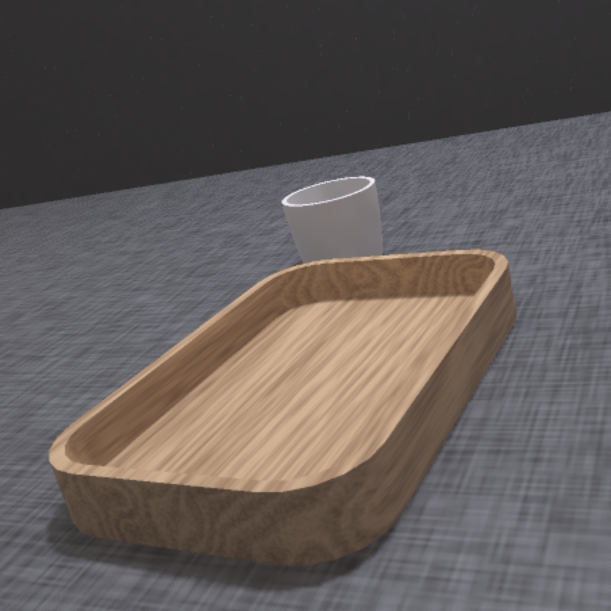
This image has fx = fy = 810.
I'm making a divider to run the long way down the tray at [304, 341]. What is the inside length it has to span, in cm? 20.9 cm
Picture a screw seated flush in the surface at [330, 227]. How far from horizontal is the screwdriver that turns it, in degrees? 4 deg
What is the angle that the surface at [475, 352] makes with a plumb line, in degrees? 0 deg
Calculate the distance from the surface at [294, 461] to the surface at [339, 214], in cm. 24.3 cm
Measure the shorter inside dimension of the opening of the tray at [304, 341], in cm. 13.4 cm
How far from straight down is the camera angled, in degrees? 71 deg
